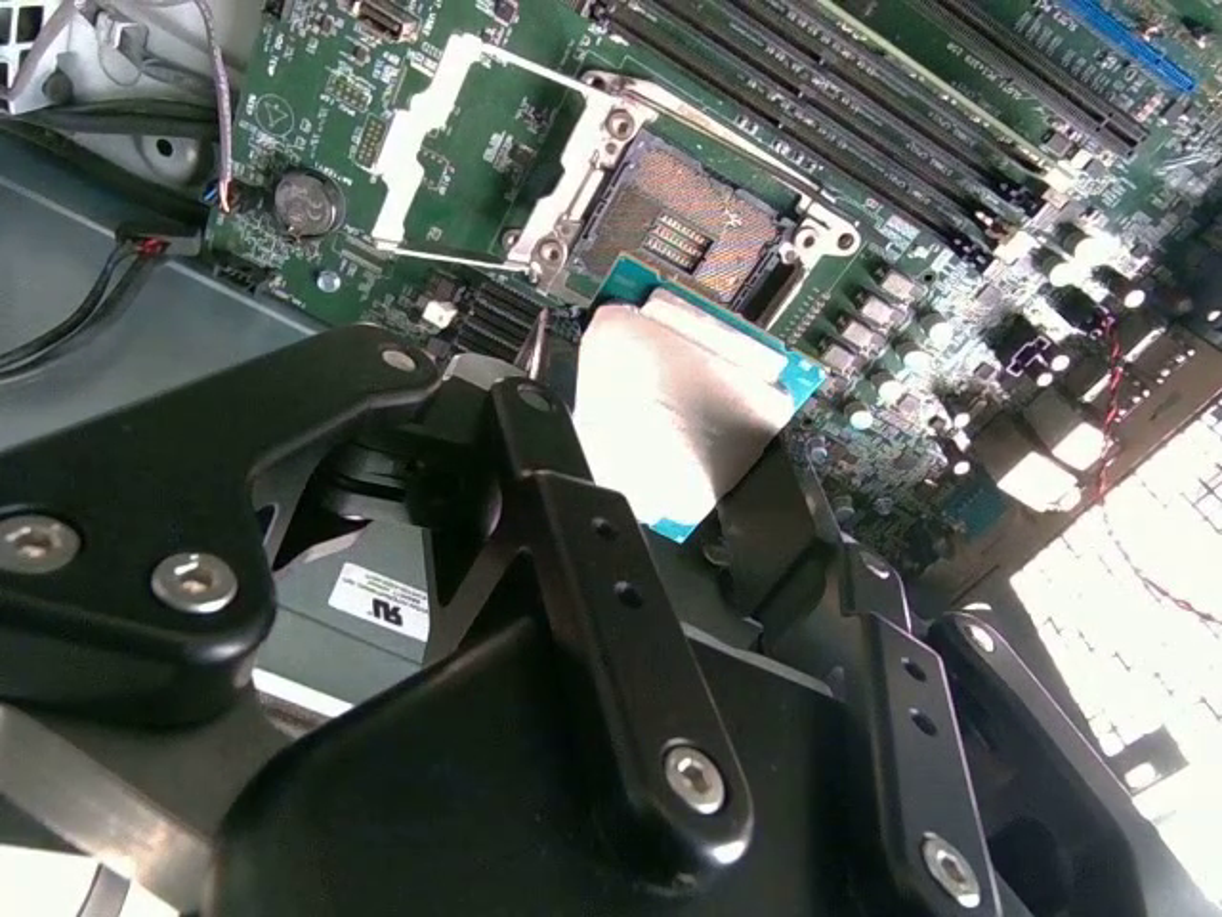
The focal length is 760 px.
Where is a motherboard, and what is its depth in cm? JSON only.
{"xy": [936, 199], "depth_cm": 23.6}
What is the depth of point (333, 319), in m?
0.276
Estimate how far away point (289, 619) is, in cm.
18.0
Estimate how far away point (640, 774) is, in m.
0.060
